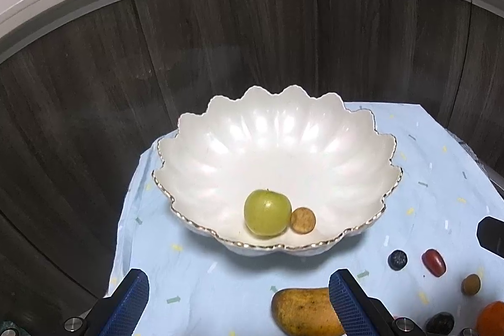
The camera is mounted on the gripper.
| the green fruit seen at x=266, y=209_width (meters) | 0.046 |
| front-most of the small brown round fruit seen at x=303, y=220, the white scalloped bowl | small brown round fruit |
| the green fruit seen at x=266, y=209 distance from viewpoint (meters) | 0.244 |
